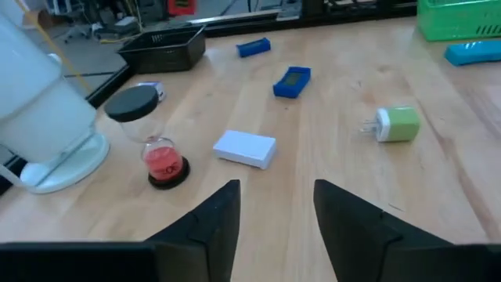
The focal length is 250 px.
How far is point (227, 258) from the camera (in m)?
0.08
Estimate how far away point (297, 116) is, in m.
0.32
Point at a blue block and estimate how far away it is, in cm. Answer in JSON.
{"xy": [291, 81], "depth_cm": 36.0}
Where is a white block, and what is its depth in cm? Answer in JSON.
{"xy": [244, 149], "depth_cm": 26.5}
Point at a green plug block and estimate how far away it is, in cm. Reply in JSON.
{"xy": [399, 124], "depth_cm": 24.0}
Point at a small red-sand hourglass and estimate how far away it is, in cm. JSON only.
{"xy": [160, 153], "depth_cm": 25.1}
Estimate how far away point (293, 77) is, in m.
0.37
